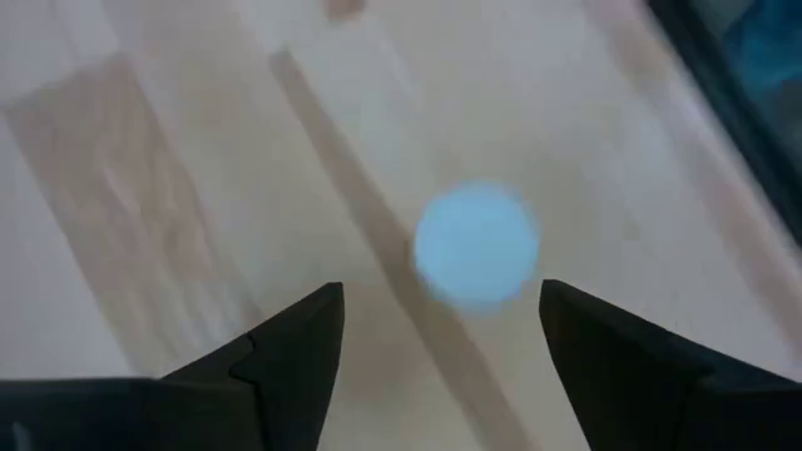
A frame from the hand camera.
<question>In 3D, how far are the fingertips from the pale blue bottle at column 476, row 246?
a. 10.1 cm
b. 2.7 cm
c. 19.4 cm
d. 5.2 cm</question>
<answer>b. 2.7 cm</answer>
